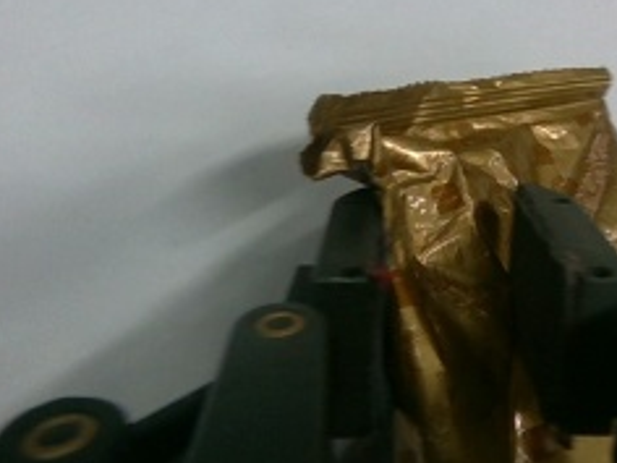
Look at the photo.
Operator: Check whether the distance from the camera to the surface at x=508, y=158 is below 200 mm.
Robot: yep
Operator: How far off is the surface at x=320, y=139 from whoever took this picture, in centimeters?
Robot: Looks like 8.8 cm.
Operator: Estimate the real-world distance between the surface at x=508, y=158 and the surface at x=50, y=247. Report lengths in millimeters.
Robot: Best guess: 79 mm.
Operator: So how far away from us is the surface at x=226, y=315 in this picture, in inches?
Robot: It's 4.1 in away.
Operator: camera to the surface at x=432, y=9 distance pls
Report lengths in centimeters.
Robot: Maybe 14.4 cm.
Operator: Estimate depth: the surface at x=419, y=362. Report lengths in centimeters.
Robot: The camera is 8.1 cm from the surface at x=419, y=362.
